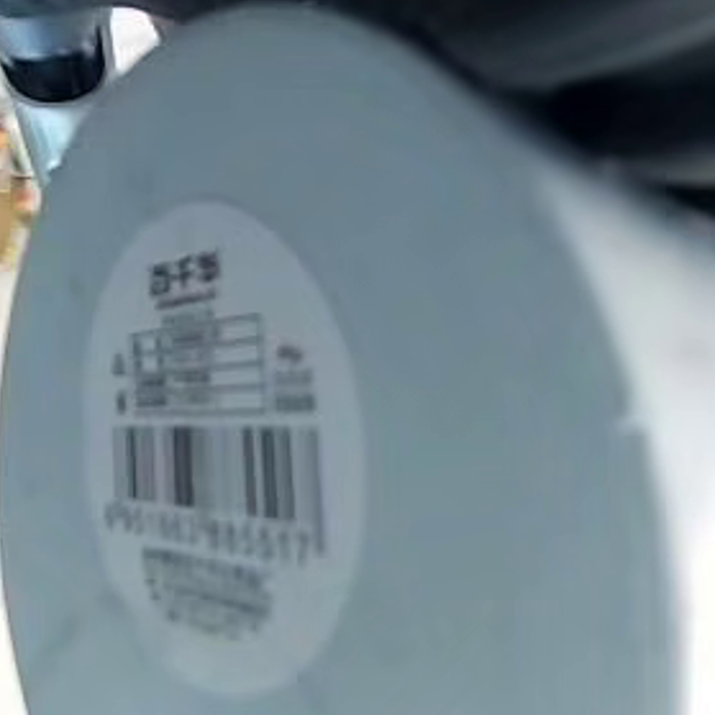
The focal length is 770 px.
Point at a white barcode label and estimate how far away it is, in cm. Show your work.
Location: (221, 378)
Edge pixels: (214, 203), (234, 692)
Size in the image = sqrt((234 - 214)^2 + (692 - 203)^2) = 489 px
Physical size ≈ 4.8 cm
Distance = focal length * physical size / size in the image = 770 * 4.8 / 489 = 7.6 cm
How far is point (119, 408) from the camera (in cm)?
8.8
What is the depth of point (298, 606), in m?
0.071
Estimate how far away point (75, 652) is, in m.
0.092
